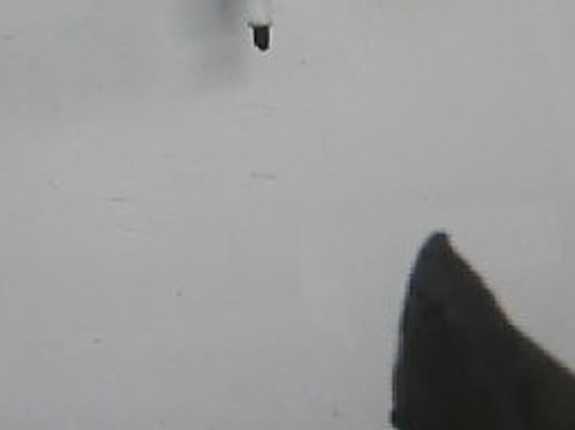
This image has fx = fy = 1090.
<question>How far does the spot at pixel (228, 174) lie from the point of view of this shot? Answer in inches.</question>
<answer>14.1 in</answer>
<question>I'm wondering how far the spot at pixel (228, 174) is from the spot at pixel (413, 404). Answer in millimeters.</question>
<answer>241 mm</answer>
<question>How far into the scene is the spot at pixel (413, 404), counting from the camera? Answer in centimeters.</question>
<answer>12.1 cm</answer>
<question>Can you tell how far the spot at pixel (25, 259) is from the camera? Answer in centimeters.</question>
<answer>36.2 cm</answer>
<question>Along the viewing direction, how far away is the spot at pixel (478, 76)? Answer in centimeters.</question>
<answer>35.1 cm</answer>
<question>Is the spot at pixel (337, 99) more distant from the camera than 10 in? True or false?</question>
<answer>true</answer>
